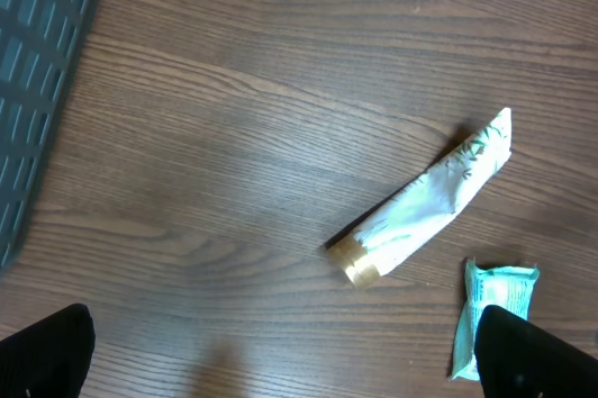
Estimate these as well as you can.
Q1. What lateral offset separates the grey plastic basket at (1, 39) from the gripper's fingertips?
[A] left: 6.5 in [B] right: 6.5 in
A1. A

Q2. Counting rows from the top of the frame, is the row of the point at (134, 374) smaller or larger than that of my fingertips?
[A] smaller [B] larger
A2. B

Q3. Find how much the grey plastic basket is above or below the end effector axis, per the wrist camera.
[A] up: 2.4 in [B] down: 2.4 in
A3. A

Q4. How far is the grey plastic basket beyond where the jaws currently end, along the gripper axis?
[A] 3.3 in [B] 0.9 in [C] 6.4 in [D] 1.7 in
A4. C

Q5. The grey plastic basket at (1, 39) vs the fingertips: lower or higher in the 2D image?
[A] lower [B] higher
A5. B

